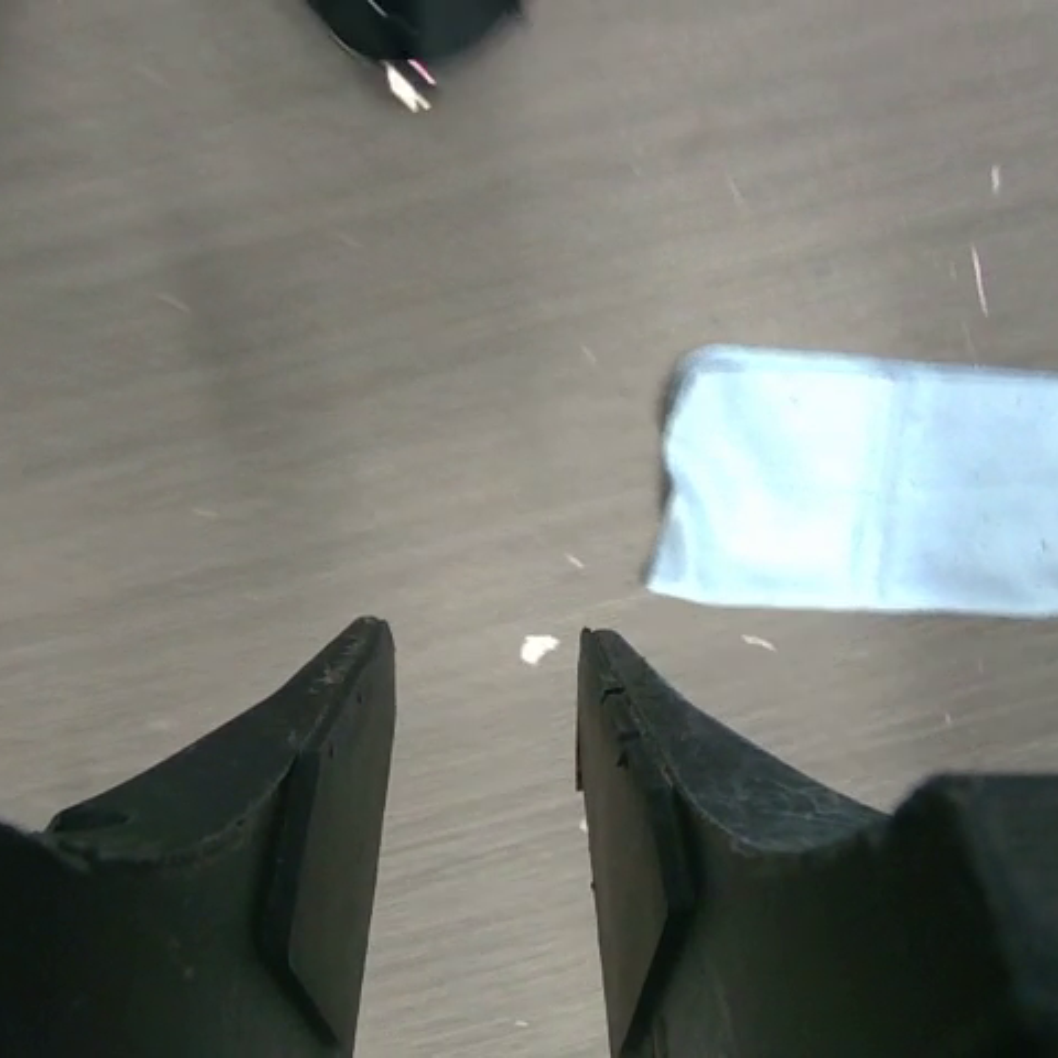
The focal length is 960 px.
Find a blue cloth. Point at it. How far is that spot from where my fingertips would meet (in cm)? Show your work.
Where the fingertips would meet: at (482, 649), depth ≈ 14.9 cm
Blue cloth: at (891, 483), depth ≈ 26.3 cm
Forward = object depth - fingertip depth = 26.3 - 14.9 = 11.4 cm
Right of the fingertips ≈ 11.2 cm
Down from the fingertips ≈ -3.2 cm
Total distance = sqrt(forward^2 + right^2 + down^2) = sqrt(11.4^2 + 11.2^2 + (-3.2)^2) = 16.3 cm
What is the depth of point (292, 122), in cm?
21.6
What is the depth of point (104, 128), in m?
0.212
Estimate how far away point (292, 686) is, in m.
0.116
